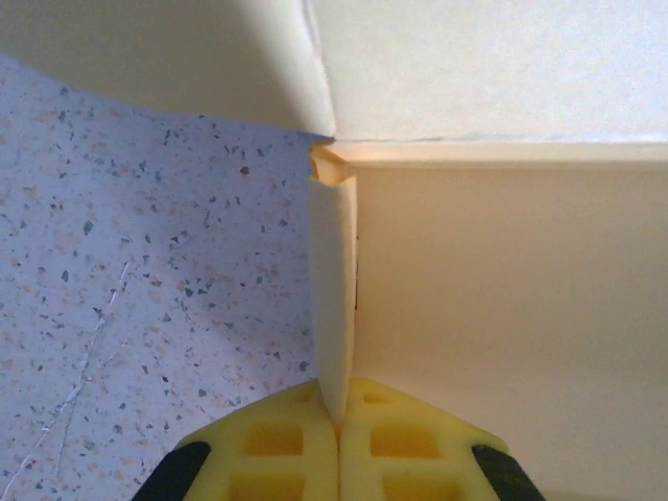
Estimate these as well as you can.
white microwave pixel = white microwave not found
